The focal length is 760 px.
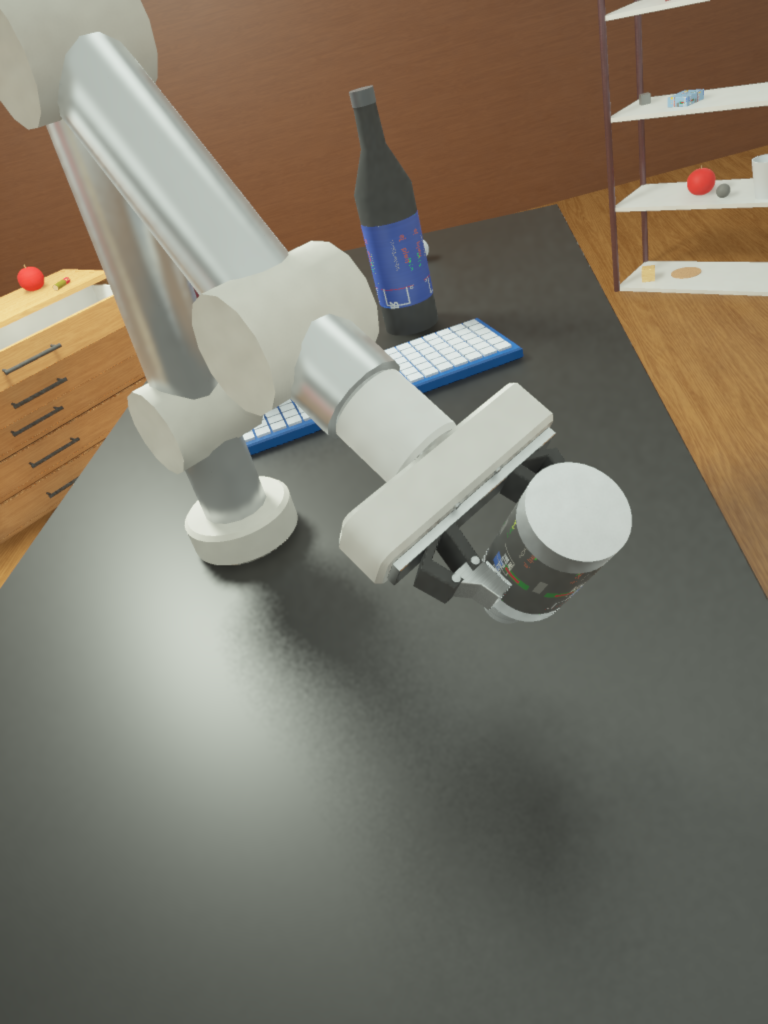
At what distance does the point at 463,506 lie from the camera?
16.35 inches

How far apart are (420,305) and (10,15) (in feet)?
2.137

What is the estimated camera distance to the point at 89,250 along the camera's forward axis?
3.589m

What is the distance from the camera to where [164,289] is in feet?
1.838

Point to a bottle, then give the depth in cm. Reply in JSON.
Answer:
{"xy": [391, 226], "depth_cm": 96.2}

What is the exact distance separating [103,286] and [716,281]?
1945mm

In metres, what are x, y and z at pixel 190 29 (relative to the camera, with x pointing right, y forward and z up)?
(-0.808, 3.156, 2.016)

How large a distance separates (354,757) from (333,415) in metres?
0.221

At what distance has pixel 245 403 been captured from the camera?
1.537ft

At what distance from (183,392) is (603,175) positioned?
3.620m

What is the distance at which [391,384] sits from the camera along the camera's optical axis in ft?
1.402

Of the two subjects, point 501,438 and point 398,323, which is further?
point 398,323

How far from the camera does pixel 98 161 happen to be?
47.0cm

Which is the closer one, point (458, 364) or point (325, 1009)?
point (325, 1009)

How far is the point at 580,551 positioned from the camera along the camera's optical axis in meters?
0.351

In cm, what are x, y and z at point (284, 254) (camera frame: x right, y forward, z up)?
(-6.0, 45.4, 15.5)

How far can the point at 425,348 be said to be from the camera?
0.953 metres

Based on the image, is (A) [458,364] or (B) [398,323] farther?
(B) [398,323]
